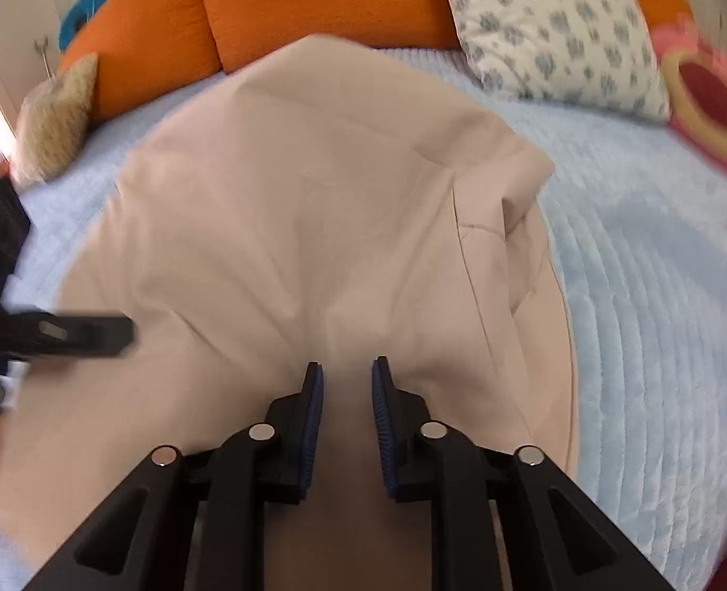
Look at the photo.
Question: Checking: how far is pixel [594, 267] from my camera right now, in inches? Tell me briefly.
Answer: The estimated depth of pixel [594, 267] from the camera is 6.9 in.

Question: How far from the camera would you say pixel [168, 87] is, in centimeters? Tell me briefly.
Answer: The range from the camera to pixel [168, 87] is 61.5 cm.

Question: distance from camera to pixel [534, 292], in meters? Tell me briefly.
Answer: Along the camera's viewing axis, pixel [534, 292] is 0.165 m out.

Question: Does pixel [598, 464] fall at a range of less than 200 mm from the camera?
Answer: yes

